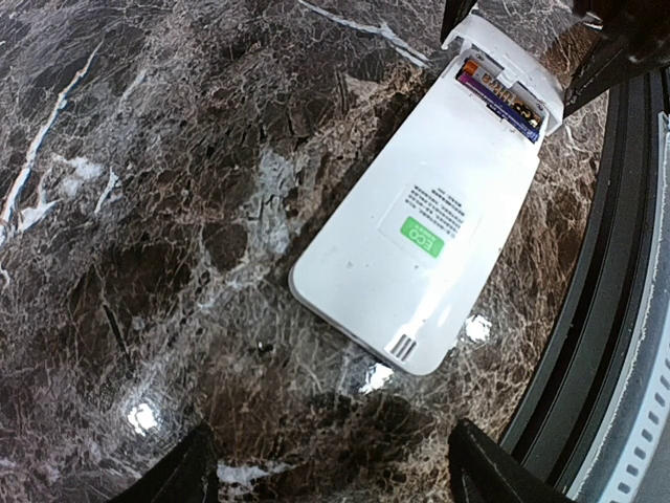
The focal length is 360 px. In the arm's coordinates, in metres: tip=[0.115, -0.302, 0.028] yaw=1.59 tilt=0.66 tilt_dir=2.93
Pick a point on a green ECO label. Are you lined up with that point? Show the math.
Green ECO label: at (412, 230)
Spot straight below the gripper: (324, 427)
Error right in the image ≈ 0.026 m
Error up in the image ≈ 0.063 m
Image right, in the arm's axes = (cos(yaw), sin(yaw)) = (cos(1.59), sin(1.59)) = (-0.019, 1.000)
Image up, in the arm's axes = (-sin(yaw), cos(yaw)) = (-1.000, -0.019)
Move = error right × image right + error up × image up = 0.026 × (-0.019, 1.000) + 0.063 × (-1.000, -0.019) = (-0.063, 0.025) m
Target = tip + move = (0.115, -0.302) + (-0.063, 0.025) = (0.052, -0.277) m
Length of the move = √((-0.063)² + 0.025²) = 0.068 m
Lined up (within 0.02 m)? 0.068 ≥ 0.02, so no
